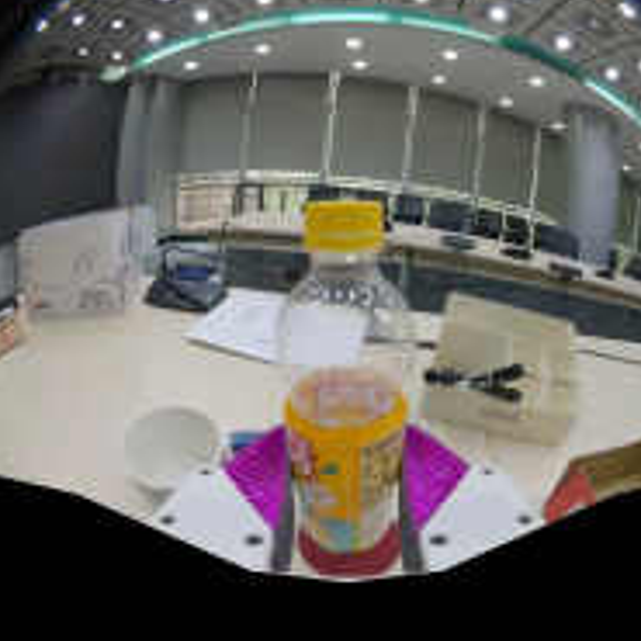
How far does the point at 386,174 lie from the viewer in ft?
15.239

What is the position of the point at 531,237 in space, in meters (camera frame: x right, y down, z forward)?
(4.248, -1.662, 4.868)

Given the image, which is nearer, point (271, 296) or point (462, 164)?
point (271, 296)

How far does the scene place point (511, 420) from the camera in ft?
0.986

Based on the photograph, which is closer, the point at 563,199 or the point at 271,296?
the point at 271,296

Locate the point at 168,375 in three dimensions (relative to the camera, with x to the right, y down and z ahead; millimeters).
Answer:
(-227, 83, 404)

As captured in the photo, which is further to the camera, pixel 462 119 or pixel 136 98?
pixel 462 119

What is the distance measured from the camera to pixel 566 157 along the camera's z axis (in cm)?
264.3

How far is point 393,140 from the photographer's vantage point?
4366 mm

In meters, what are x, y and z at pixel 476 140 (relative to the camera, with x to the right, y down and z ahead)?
(2.756, -3.254, 4.214)

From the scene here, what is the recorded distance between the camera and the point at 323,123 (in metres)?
4.278

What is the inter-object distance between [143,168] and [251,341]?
4.764 metres

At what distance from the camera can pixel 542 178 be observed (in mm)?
4348

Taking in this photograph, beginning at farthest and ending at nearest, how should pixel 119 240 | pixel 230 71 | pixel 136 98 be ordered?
pixel 230 71 → pixel 136 98 → pixel 119 240

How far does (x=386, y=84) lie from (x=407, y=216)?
8.025ft

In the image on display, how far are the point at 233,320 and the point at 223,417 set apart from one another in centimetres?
24.2

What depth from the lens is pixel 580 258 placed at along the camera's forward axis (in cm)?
282.2

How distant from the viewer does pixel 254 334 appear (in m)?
0.515

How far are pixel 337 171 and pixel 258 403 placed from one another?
16.466 feet

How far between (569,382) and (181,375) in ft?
1.786

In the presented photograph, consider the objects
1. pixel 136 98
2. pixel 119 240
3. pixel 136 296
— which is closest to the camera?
pixel 119 240

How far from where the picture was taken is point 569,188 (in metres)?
2.736

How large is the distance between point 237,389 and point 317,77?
5454 mm
